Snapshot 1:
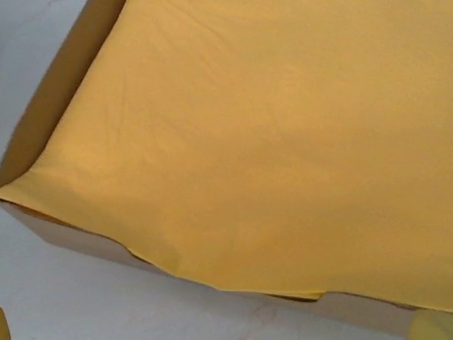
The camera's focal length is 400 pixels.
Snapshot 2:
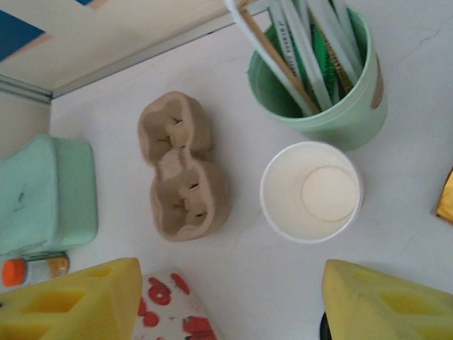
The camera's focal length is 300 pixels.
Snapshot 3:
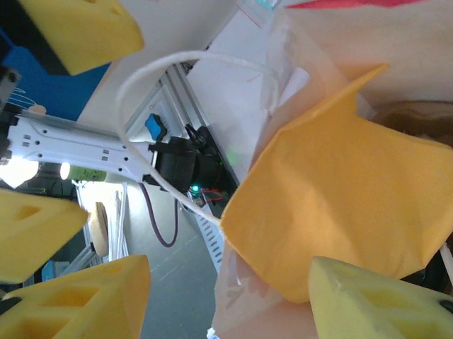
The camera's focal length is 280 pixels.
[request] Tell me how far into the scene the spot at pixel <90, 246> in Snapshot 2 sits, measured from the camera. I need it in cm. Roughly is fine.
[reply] 62 cm
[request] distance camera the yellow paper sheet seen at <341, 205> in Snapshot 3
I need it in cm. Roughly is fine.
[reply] 21 cm
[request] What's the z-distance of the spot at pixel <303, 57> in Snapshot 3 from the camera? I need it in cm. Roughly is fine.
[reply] 19 cm
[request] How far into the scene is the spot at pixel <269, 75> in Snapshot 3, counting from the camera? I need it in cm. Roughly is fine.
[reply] 17 cm
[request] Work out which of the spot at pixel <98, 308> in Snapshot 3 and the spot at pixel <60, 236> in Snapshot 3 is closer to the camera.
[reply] The spot at pixel <98, 308> in Snapshot 3
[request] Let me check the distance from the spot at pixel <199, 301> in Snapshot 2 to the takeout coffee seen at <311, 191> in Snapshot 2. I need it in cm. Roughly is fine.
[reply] 25 cm
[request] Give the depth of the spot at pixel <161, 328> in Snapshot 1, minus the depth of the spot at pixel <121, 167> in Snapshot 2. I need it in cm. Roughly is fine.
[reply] -40 cm
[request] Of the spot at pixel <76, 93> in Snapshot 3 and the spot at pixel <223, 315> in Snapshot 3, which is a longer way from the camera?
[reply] The spot at pixel <76, 93> in Snapshot 3
